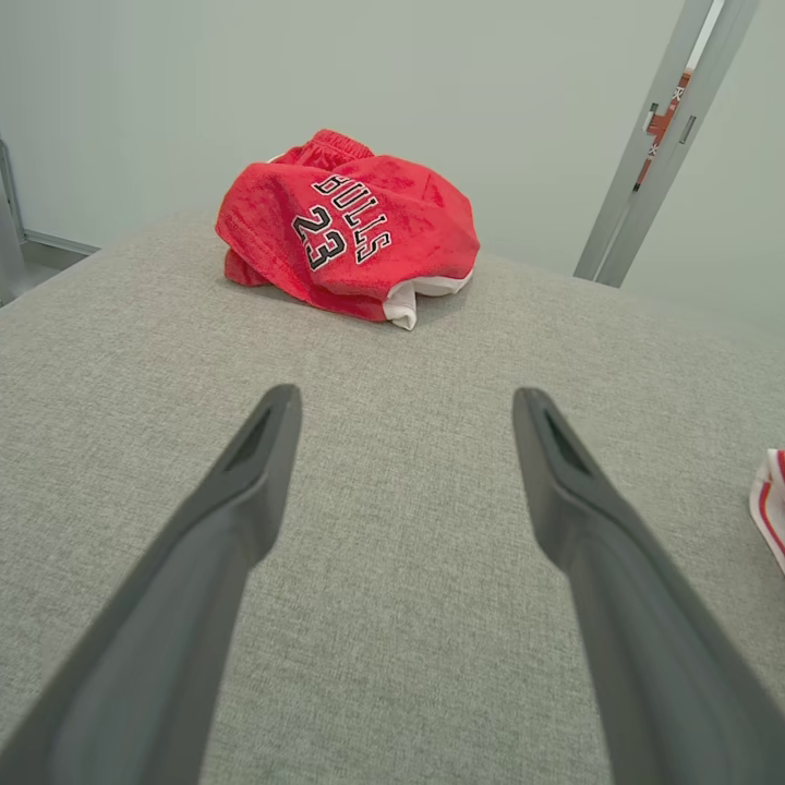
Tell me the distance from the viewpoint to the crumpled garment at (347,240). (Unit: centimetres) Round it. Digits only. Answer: 35
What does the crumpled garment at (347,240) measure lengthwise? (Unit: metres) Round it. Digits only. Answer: 0.17
